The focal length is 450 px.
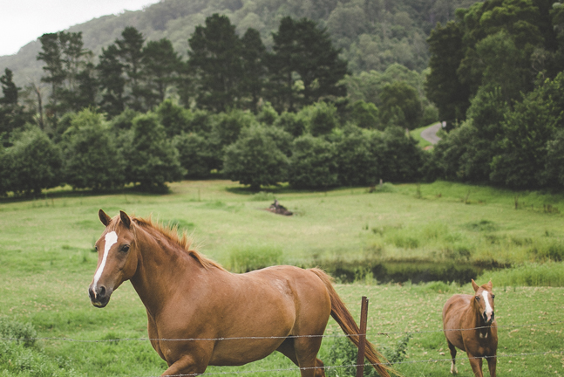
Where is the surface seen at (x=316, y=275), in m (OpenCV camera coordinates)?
(0.46, 1.18, 6.11)

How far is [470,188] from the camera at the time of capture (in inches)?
1722

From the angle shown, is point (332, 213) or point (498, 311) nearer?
point (498, 311)

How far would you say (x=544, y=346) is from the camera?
1002 centimetres

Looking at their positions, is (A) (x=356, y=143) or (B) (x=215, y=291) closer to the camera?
(B) (x=215, y=291)

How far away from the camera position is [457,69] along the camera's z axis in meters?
58.8

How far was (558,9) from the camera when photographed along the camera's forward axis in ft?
151

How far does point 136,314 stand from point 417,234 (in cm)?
1674

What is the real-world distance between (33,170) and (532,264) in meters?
39.2

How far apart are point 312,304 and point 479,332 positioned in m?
3.91

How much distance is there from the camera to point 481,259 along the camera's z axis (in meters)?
21.2

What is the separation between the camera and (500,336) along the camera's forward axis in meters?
10.5

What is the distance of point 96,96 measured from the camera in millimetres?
76160

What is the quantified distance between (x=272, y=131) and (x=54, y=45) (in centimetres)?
4235

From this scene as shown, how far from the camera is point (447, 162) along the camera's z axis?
47922 millimetres

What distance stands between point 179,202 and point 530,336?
105 feet

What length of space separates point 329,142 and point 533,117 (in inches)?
865

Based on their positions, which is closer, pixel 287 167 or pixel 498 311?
pixel 498 311

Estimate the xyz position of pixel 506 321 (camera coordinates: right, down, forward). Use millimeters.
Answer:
(5545, 3318, 11466)

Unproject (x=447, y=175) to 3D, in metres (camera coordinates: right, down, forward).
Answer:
(17.69, -1.23, 50.64)

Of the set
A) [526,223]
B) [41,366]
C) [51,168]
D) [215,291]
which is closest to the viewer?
[215,291]

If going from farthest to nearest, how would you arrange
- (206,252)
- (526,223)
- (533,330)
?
(526,223) > (206,252) > (533,330)

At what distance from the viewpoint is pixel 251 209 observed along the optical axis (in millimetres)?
35024
